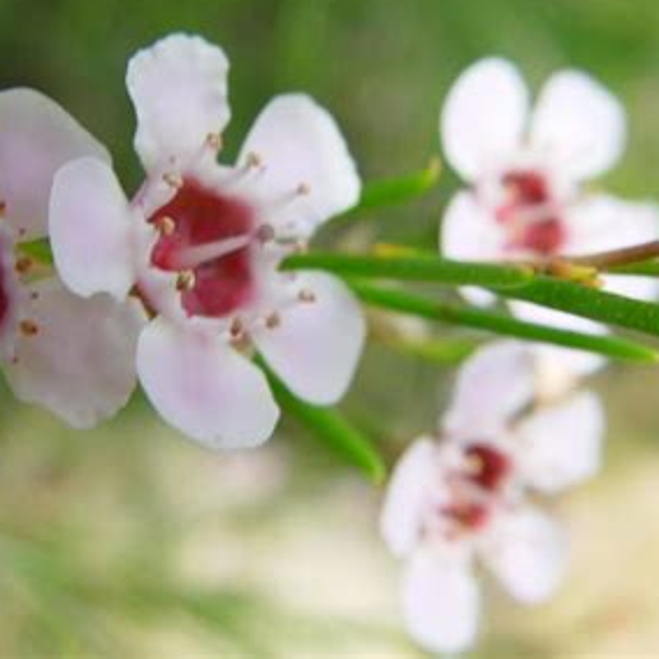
1. Is the white flower @ [216, 244] in excess of 4.1 centimeters from the lens? Reply YES or NO.
YES
2. What distance separates the green leaf @ [507, 326] from the camera?
about 8.5 centimeters
3. Estimate how far the green leaf @ [507, 326] lies from the white flower @ [216, 244] in the physical scene.
about 1.1 centimeters
